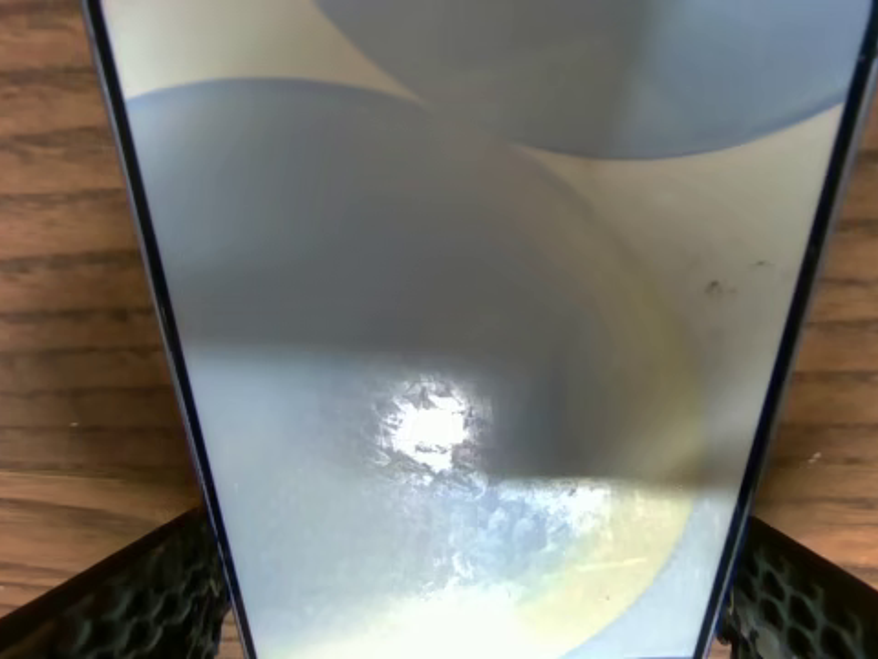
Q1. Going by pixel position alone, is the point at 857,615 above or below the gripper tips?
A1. below

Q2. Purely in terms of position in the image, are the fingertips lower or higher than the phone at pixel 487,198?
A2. lower

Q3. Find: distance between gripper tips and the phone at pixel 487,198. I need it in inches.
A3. 2.2

